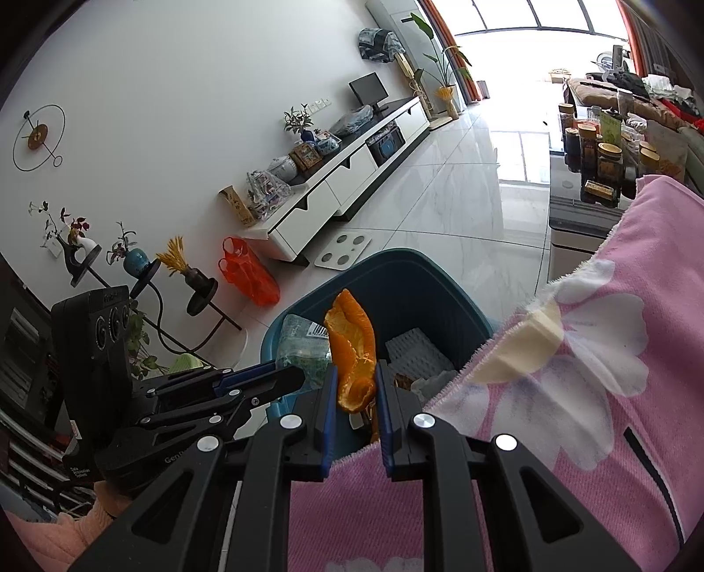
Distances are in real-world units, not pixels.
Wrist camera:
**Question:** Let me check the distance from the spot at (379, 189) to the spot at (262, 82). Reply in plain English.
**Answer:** Best guess: 1.16 m.

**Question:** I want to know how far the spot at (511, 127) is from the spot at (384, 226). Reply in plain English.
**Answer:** The distance is about 1.64 m.

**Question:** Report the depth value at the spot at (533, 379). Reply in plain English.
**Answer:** I'd estimate 0.10 m.

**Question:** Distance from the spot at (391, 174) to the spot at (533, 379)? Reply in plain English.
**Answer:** ~2.02 m

